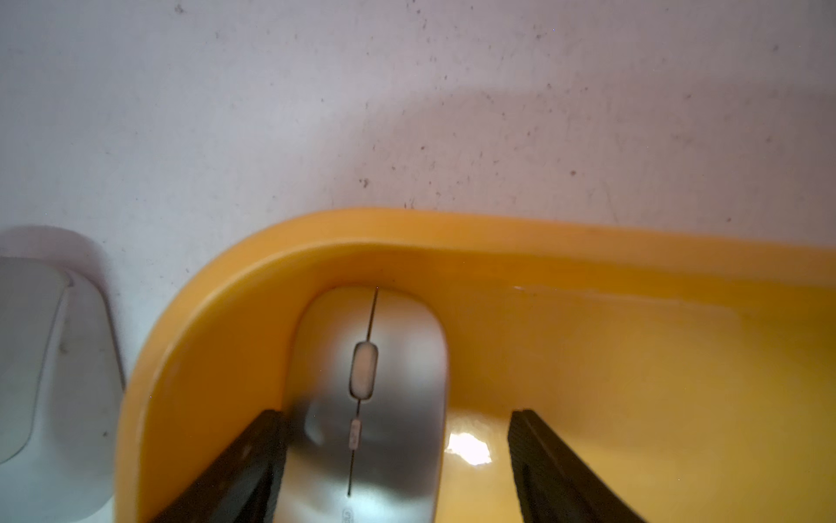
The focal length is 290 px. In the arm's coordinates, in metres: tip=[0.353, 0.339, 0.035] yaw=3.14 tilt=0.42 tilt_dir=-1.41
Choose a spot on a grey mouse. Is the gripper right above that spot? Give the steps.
Grey mouse: at (364, 402)
Where the gripper would land: (409, 420)
Offset right in the picture ≈ -0.015 m
Offset up in the picture ≈ 0.006 m
Picture right, in the arm's axes = (cos(yaw), sin(yaw)) = (cos(3.14), sin(3.14)) = (-1.000, 0.002)
Picture up, in the arm's axes = (-sin(yaw), cos(yaw)) = (-0.002, -1.000)
Move = offset right × picture right + offset up × picture up = -0.015 × (-1.000, 0.002) + 0.006 × (-0.002, -1.000) = (0.015, -0.006) m
Target = tip + move = (0.353, 0.339) + (0.015, -0.006) = (0.368, 0.333) m
Length of the move = √(0.015² + (-0.006)²) = 0.016 m
Lined up (within 0.02 m)? 0.016 < 0.02, so yes
